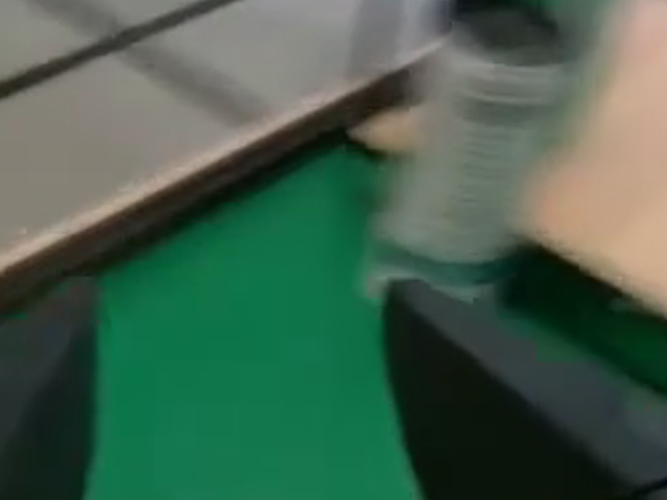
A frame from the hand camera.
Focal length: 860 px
- the surface at x=184, y=73 or the surface at x=498, y=30 in front: the surface at x=498, y=30
- dist the surface at x=184, y=73 to the surface at x=200, y=102: 0.14 m
- the surface at x=665, y=315 camera range: 0.44 m
